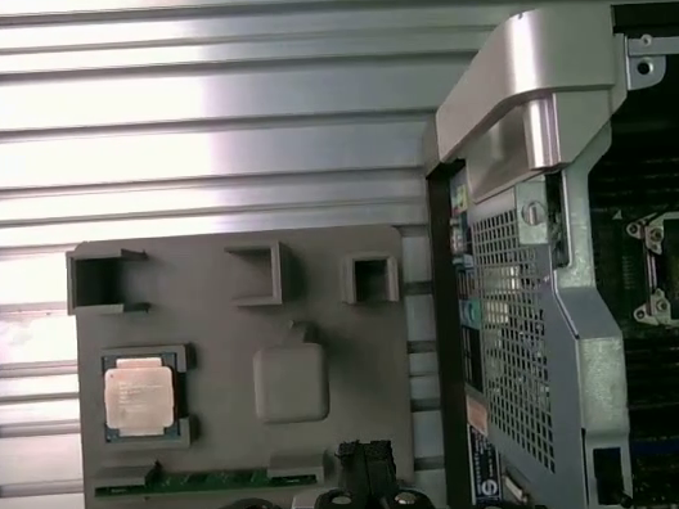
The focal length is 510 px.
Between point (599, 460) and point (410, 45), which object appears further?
point (410, 45)

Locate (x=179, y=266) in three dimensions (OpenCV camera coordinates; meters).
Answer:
(-0.106, 0.008, 0.338)

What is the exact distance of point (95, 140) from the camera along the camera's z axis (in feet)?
1.14

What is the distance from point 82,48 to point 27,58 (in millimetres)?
39

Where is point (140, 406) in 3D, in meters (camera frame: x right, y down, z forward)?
(-0.125, 0.096, 0.317)

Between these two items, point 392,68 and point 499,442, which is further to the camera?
point 392,68

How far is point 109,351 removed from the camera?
1.056 ft

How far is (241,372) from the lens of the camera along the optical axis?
1.100 ft

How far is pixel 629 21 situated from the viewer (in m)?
0.18

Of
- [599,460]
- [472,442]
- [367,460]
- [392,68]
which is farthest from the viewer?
[392,68]

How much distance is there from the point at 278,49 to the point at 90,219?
0.17 m

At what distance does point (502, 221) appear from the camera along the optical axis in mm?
249

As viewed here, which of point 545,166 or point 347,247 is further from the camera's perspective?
point 347,247

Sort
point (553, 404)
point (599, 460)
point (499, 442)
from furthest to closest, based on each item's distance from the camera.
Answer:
point (499, 442) → point (553, 404) → point (599, 460)

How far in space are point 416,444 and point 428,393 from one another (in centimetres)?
3.5

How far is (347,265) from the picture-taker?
30.2cm

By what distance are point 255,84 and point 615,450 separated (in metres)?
0.30

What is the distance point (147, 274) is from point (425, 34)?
0.25 m

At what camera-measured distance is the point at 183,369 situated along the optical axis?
32.2 centimetres

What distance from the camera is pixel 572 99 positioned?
185mm

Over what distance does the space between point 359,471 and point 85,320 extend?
0.26 meters

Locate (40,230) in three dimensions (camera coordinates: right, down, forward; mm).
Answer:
(-204, -16, 342)

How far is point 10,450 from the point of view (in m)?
0.33
